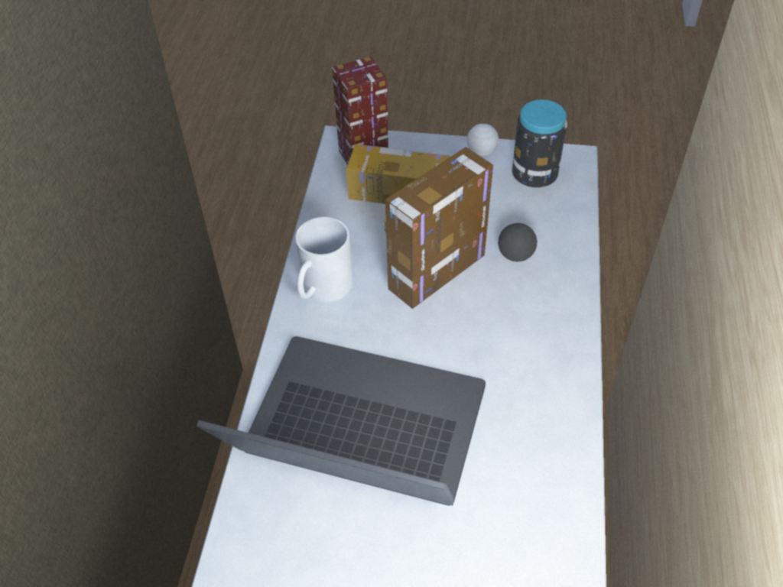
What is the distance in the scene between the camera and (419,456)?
4.096 feet

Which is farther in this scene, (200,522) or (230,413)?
(230,413)

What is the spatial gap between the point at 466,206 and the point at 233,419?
125.2 cm

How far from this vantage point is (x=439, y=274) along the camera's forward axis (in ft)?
4.699

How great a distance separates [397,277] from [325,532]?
0.429 m

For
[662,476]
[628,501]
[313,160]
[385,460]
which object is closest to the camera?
[385,460]

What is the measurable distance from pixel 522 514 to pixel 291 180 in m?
1.992

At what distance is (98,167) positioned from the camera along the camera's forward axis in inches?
57.23

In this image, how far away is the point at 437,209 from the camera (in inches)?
51.57

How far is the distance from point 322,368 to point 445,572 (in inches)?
14.47

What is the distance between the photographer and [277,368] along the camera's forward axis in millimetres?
1352

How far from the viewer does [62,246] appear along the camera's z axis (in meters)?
1.356

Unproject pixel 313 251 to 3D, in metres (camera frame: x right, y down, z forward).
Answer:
(-0.132, -0.071, 1.467)

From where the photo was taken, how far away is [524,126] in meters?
1.531

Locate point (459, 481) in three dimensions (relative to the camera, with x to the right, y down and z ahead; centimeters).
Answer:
(9.6, 26.5, 122.9)

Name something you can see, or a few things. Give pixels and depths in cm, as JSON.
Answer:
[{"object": "ball", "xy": [517, 242], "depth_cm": 145.2}, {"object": "jar", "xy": [539, 143], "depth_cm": 153.1}]

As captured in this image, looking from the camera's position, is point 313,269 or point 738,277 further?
point 313,269

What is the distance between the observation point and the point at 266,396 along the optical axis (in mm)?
1319
